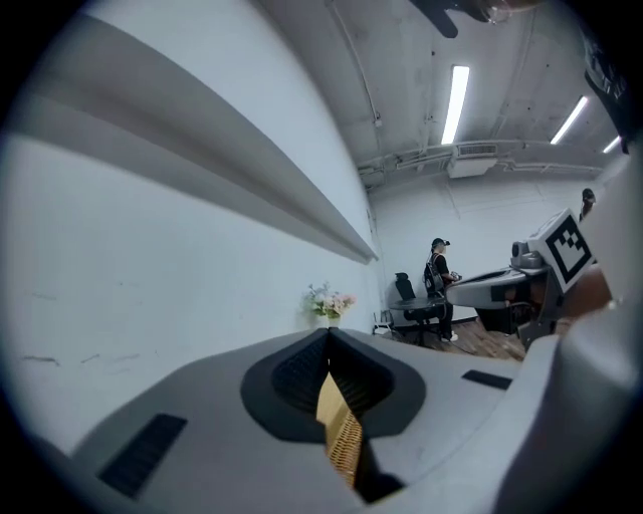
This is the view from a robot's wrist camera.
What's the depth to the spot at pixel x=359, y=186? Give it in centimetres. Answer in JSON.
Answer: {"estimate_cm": 212}
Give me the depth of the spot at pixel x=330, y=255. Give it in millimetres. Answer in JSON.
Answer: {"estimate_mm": 1034}
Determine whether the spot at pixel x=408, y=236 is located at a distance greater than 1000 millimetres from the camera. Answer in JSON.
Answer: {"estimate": true}
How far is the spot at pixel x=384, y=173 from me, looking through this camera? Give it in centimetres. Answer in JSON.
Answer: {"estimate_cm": 275}
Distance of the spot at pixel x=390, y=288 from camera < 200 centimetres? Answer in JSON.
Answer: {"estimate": false}
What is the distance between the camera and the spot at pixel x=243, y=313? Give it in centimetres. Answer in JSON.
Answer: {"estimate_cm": 38}
